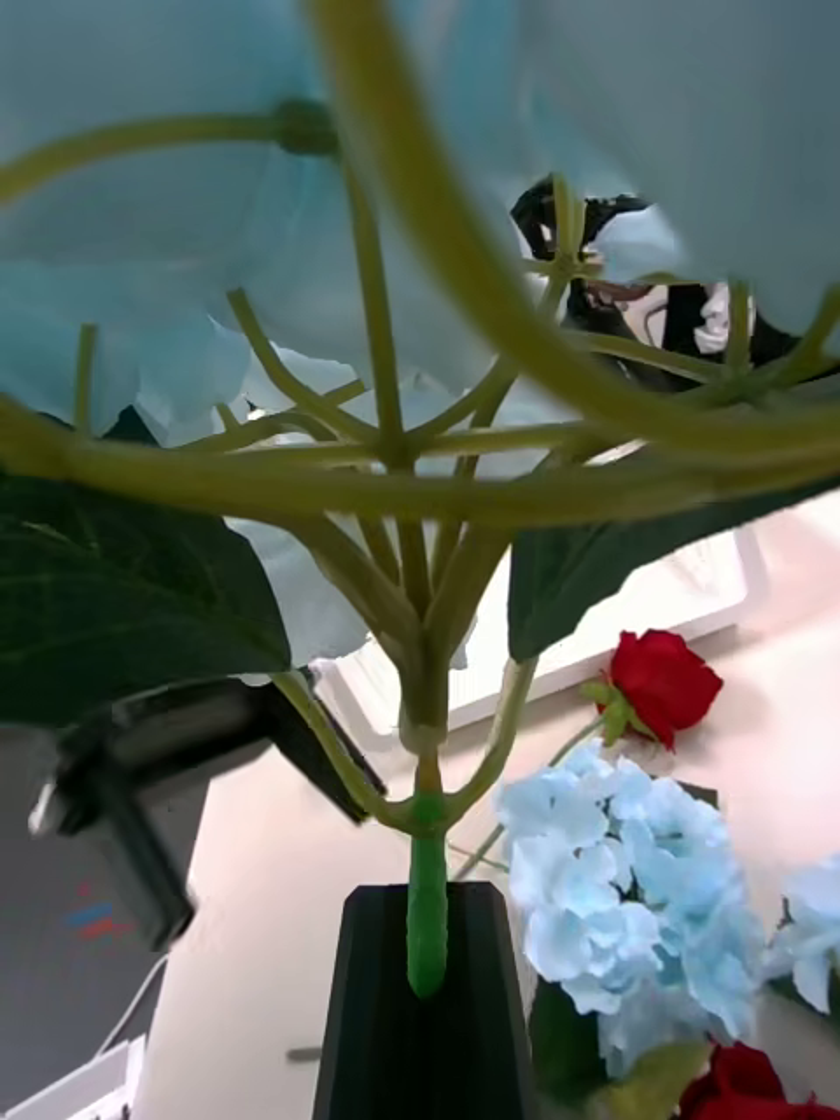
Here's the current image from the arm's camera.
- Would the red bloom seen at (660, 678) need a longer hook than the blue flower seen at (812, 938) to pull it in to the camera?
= yes
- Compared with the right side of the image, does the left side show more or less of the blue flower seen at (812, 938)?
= less
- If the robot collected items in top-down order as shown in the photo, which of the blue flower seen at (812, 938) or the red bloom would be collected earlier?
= the red bloom
